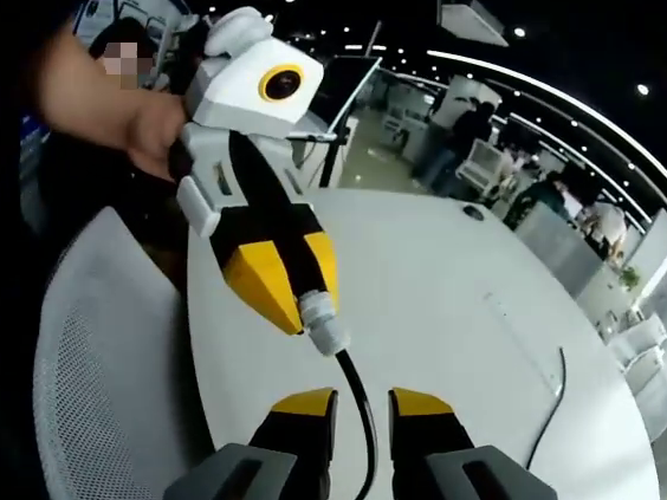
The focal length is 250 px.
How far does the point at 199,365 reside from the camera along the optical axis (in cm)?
24.6

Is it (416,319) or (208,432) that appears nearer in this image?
(208,432)

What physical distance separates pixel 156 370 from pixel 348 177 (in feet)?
9.148

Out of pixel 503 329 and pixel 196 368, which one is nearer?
pixel 196 368

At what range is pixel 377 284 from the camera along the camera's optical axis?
436 mm

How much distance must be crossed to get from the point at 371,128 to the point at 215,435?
5109mm

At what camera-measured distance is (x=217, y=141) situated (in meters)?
0.128

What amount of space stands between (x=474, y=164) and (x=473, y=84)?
2430 millimetres

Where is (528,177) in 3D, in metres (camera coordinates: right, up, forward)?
(3.404, 1.375, 3.334)

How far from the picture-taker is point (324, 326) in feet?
0.370

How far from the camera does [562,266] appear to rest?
731 mm

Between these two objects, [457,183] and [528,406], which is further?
[457,183]

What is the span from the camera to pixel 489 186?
2.402m

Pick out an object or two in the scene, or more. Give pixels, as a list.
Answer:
- black cable (368, 429)

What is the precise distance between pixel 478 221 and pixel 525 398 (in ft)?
2.356

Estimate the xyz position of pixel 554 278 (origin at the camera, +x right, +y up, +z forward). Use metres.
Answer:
(0.905, -0.098, 0.732)

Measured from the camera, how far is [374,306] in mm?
394

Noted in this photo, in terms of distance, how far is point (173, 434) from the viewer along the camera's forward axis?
173 millimetres
